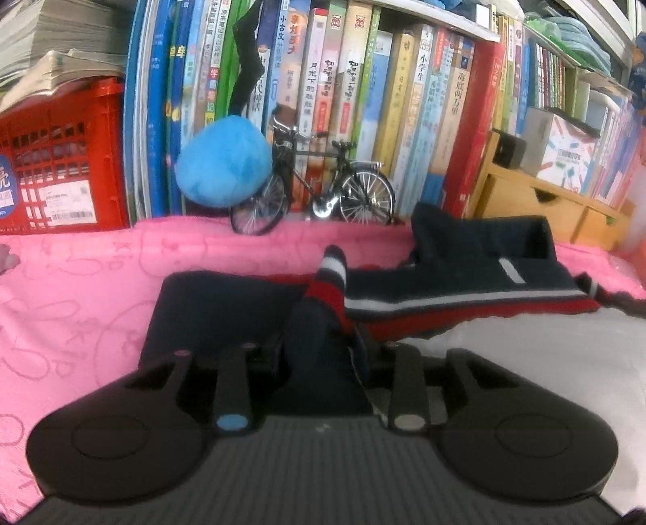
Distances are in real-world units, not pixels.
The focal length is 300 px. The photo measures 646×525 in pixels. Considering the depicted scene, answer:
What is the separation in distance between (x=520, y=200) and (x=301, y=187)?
0.872ft

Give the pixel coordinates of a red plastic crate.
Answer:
(61,161)

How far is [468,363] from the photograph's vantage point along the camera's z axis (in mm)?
83

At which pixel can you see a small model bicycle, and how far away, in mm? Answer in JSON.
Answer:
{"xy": [315, 189], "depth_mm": 283}

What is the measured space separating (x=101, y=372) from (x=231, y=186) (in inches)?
6.21

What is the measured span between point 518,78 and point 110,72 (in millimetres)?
456

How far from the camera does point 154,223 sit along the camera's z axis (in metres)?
0.233

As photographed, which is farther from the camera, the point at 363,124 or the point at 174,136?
the point at 363,124

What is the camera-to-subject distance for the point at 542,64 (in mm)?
275

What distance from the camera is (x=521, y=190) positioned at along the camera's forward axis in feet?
0.998

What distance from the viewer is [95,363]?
126 millimetres

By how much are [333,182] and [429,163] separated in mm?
118

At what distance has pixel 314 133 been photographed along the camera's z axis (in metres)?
0.269

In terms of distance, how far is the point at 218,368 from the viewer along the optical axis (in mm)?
84

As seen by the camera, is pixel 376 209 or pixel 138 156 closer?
pixel 138 156

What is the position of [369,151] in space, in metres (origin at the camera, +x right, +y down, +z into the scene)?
(0.049, -0.117, 0.303)

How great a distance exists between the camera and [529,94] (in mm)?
300

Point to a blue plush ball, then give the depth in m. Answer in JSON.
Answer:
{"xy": [223, 161], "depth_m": 0.204}

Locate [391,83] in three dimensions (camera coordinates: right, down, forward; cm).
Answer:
(7.1, -18.2, 26.5)

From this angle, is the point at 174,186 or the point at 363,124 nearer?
the point at 174,186
